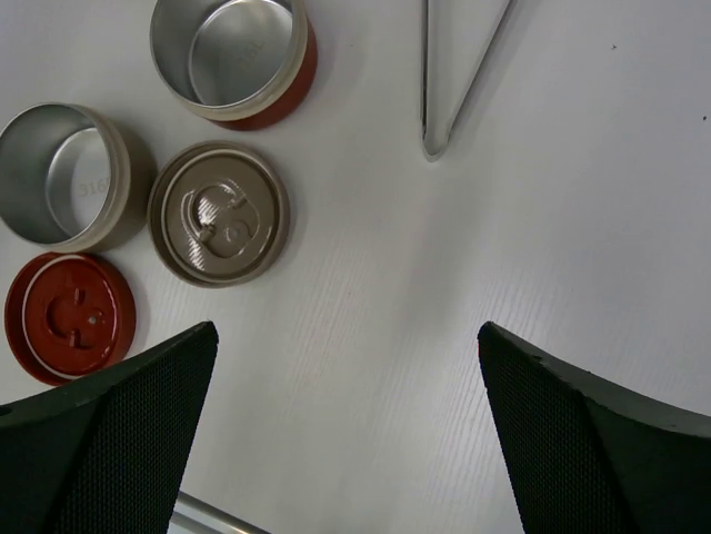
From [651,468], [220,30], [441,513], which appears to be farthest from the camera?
[220,30]

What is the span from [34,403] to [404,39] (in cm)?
33.7

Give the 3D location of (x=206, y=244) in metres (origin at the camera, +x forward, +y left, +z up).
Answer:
(0.355, 0.122, 0.022)

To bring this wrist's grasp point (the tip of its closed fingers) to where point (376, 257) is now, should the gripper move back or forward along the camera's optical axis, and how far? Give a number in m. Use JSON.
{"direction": "forward", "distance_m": 0.187}

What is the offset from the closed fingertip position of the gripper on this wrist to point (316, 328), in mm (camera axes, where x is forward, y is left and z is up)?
(195, 27, -25)

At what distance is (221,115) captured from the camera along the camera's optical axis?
0.31 meters

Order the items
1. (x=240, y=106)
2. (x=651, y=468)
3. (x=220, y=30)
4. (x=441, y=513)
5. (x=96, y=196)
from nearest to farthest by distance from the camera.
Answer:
(x=651, y=468) < (x=240, y=106) < (x=441, y=513) < (x=220, y=30) < (x=96, y=196)

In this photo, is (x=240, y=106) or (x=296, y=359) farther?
(x=296, y=359)

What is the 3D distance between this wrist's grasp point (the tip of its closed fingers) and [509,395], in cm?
5.6

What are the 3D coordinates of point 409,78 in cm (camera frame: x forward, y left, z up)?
(33.1, -4.1, 14.7)

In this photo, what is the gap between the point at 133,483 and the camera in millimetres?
93

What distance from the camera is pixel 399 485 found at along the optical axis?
33.3cm

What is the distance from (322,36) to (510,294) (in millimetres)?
247

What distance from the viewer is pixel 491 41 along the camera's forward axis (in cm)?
32.0

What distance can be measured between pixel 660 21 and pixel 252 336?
14.83 inches

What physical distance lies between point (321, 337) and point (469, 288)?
0.12 meters

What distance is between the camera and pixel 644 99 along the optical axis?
30.2 centimetres

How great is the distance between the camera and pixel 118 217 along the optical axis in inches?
13.06

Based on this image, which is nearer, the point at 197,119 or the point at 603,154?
the point at 603,154

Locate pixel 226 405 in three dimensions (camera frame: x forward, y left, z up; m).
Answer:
(0.358, 0.107, -0.111)

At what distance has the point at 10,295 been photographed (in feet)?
1.24

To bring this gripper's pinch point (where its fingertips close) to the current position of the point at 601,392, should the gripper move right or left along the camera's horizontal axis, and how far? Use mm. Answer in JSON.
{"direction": "right", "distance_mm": 54}

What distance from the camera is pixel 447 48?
0.33 metres

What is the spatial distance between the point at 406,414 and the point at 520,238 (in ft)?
0.51

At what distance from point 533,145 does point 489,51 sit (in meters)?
0.08

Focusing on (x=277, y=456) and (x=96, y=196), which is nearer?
(x=277, y=456)

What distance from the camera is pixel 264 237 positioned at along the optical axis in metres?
0.34
